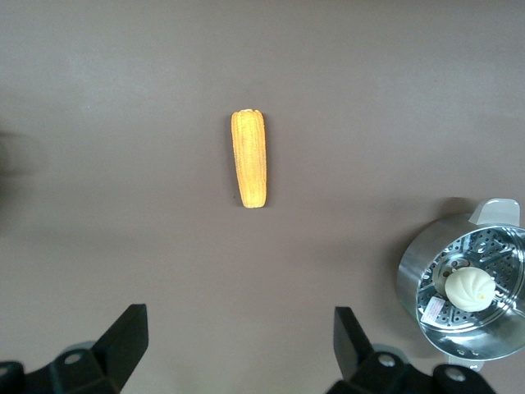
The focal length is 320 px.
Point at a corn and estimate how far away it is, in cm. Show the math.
Location: (247, 121)
Edges: (246, 109), (253, 206)
Size in pixels = sqrt((253 - 246)^2 + (206 - 109)^2) = 97 px
True size ≈ 15.2 cm
Depth = focal length * true size / size in pixels = 320 * 15.2 / 97 = 50.1 cm
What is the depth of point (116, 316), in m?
0.589
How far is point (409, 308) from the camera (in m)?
0.548
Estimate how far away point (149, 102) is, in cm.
50.7
